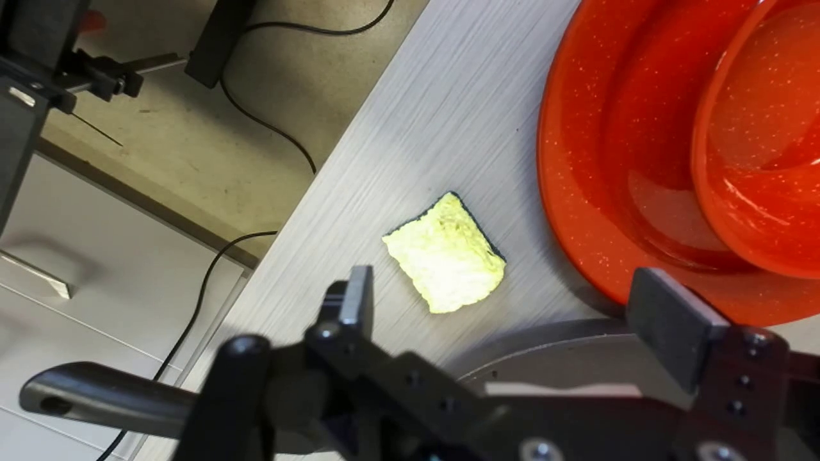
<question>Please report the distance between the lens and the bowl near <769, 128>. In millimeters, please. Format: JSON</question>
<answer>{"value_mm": 258}</answer>
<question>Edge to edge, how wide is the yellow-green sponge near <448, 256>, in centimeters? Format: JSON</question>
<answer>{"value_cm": 5}</answer>
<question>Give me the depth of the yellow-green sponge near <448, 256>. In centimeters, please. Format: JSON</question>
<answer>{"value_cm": 28}</answer>
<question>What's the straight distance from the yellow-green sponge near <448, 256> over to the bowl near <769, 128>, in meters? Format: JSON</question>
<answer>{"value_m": 0.19}</answer>
